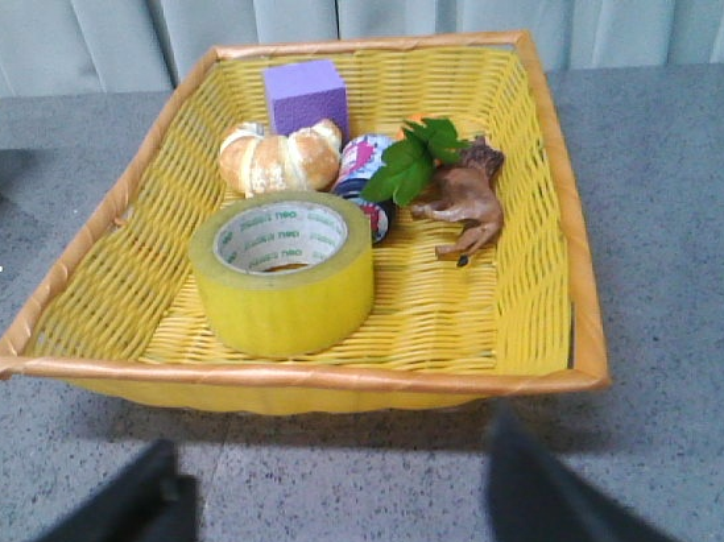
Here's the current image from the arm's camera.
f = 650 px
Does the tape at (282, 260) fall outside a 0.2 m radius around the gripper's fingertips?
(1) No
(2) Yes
2
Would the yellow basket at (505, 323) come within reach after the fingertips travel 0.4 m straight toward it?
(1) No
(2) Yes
2
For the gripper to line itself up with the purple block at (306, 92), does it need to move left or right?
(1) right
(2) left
2
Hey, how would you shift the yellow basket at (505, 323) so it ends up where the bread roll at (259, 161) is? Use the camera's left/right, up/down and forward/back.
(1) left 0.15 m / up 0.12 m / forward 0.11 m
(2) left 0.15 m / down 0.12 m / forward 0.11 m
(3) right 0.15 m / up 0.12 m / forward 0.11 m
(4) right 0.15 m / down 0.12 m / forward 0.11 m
1
